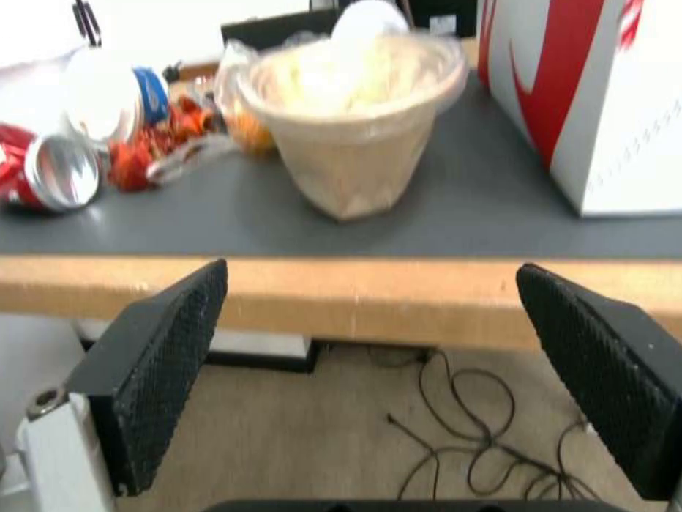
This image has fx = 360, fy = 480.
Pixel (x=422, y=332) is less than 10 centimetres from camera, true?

no

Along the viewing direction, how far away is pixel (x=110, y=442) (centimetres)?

7.1 centimetres

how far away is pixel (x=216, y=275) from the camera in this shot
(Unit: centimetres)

11.4 centimetres

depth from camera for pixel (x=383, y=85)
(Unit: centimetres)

30.4 centimetres

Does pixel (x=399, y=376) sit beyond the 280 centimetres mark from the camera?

no

